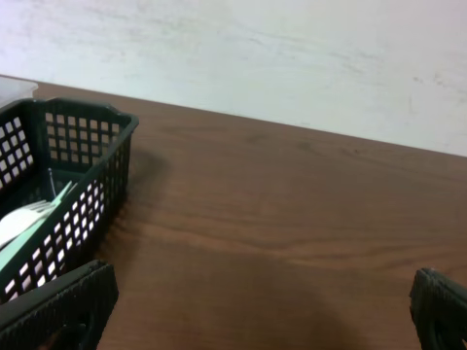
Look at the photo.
- Is the black basket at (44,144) inside 74 centimetres of the manipulator's finger tips?
[1] Yes
[2] No
- [1] Yes
- Looking at this frame, should the TCP go left to align with the fork?
[1] No
[2] Yes
- [2] Yes
- What is the remaining forward travel for the fingers to reach the fork?
[1] 10.5 centimetres
[2] 16.7 centimetres
- [2] 16.7 centimetres
